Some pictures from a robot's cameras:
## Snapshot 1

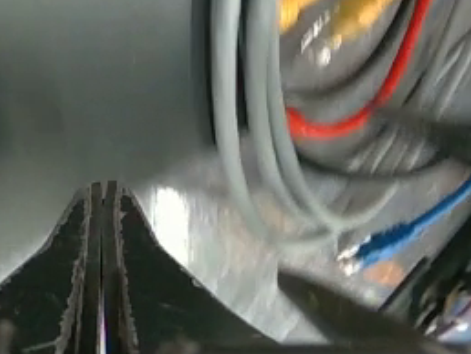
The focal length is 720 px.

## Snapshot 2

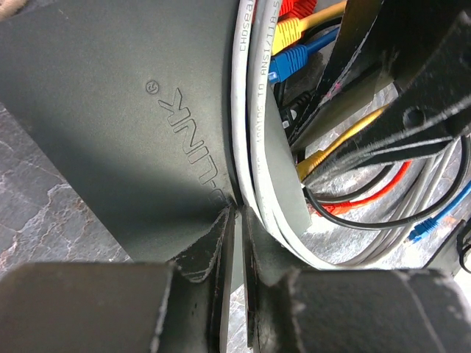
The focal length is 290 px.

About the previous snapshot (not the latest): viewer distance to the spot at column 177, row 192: 264 mm
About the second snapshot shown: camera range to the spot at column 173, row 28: 114 mm
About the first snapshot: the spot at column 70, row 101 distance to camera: 159 mm
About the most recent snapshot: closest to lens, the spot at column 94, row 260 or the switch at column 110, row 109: The switch at column 110, row 109
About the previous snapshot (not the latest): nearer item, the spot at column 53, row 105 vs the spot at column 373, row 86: The spot at column 53, row 105
